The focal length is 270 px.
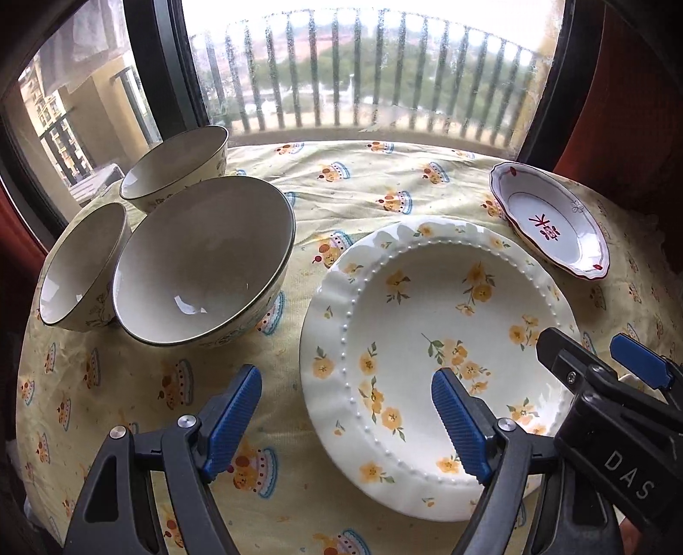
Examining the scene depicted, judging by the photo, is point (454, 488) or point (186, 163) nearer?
point (454, 488)

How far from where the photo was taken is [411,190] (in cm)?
26.4

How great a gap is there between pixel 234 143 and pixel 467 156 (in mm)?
482

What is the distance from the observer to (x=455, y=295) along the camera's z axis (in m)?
0.185

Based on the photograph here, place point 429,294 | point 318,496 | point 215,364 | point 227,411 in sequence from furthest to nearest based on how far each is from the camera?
point 429,294 → point 215,364 → point 318,496 → point 227,411

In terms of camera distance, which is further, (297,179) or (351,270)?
(297,179)

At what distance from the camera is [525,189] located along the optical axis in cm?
26.5

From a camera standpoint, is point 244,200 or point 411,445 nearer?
point 411,445

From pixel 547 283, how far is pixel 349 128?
0.479 m

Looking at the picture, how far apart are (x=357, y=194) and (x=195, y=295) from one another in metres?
0.178

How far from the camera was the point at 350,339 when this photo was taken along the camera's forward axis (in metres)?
0.147

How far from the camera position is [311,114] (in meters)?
0.467

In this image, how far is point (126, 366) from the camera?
15.8 cm

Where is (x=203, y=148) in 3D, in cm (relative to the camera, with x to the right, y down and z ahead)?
(-15.3, -14.6, 24.1)

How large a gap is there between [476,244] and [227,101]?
53.7 cm

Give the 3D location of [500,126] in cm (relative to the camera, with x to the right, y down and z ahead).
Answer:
(34.5, -34.2, 43.3)

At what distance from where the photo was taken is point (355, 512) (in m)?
0.112

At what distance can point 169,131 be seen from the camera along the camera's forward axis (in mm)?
389

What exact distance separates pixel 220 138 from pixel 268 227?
0.508ft

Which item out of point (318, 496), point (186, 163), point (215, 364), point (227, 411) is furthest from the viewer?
point (186, 163)

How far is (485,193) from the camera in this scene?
10.52 inches

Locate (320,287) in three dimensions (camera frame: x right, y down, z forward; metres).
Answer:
(-0.013, 0.006, 0.161)

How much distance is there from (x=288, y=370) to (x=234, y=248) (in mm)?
93
